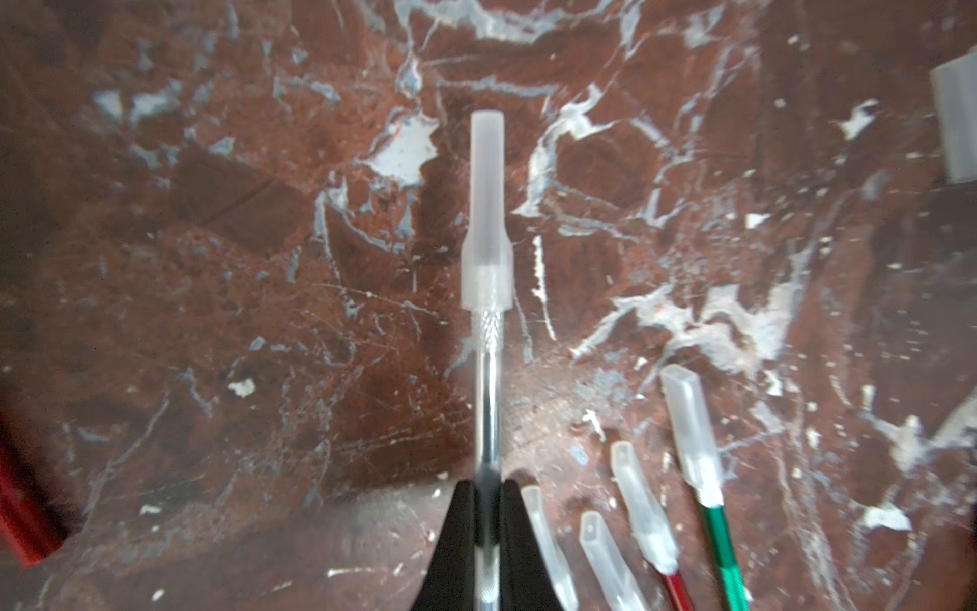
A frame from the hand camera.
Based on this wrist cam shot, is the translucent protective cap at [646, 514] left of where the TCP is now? no
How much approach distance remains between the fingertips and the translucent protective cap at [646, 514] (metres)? 0.010 m
